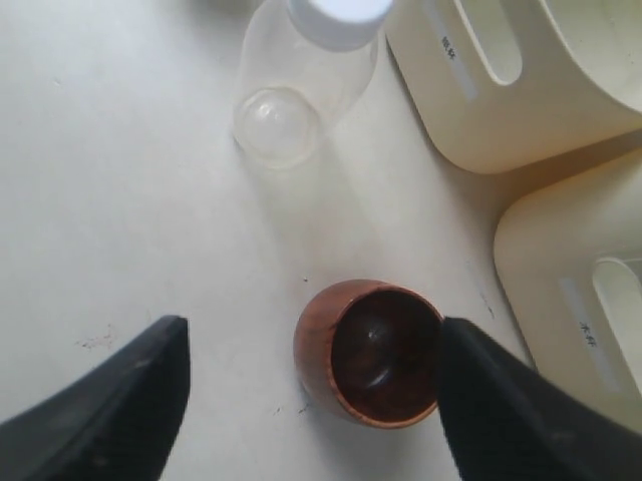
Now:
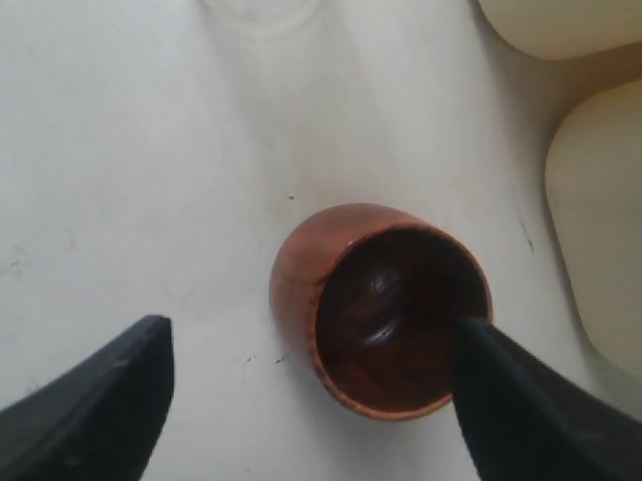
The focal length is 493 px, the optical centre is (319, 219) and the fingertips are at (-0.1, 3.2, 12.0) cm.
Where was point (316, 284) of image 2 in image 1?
[329, 328]
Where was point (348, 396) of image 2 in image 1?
[357, 410]
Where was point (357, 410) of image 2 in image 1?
[363, 421]
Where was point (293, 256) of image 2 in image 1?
[311, 315]
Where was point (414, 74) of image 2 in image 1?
[390, 189]
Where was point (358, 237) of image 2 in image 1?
[356, 296]
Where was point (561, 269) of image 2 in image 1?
[517, 329]
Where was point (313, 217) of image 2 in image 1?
[323, 291]
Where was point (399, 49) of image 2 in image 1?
[378, 173]
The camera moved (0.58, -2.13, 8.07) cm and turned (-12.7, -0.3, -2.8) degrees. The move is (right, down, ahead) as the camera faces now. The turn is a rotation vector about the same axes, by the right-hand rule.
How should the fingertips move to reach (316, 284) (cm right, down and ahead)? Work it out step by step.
Match in image 1: (329, 328)
Lens distortion: small
Without the rotation = (329, 328) rotated by (12.7, 0.3, 2.8) degrees = (329, 217)
Disparity in y = 217 - 284 = -67 px
Pixels from centre = 217 - 219 = -2 px
Depth = (focal length * move down - pixels from centre * move ahead) / disparity = (493 * (-2.13) - (-2) * 8.07) / (-67) = (-1050.09 - (-16.14)) / (-67) = -1033.95 / (-67) = 15.4 cm
Right of the camera = (x - centre x) * depth / focal length = (316 - 319) * 15.4 / 493 = -0.1 cm
Down from the camera = (y - centre y) * depth / focal length = (284 - 219) * 15.4 / 493 = 2.0 cm
From the fingertips = (right, down, depth) - fingertips = (-0.1, 2.0, 15.4) - (-0.1, 3.2, 12.0) = (0.0, -1.2, 3.4) cm
Between the fingers? no
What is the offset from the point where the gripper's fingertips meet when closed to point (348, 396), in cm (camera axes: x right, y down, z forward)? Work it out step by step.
Match in image 1: (357, 410)
Lens distortion: small
Without the rotation = (357, 410) rotated by (12.7, 0.3, 2.8) degrees = (351, 294)
Disparity in y = 294 - 396 = -102 px
Pixels from centre = 294 - 219 = 75 px
Depth = (focal length * move down - pixels from centre * move ahead) / disparity = (493 * (-2.13) - 75 * 8.07) / (-102) = (-1050.09 - 605.25) / (-102) = -1655.34 / (-102) = 16.2 cm
Right of the camera = (x - centre x) * depth / focal length = (348 - 319) * 16.2 / 493 = 1.0 cm
Down from the camera = (y - centre y) * depth / focal length = (396 - 219) * 16.2 / 493 = 5.8 cm
From the fingertips = (right, down, depth) - fingertips = (1.0, 5.8, 16.2) - (-0.1, 3.2, 12.0) = (1.1, 2.6, 4.2) cm
Between the fingers? no
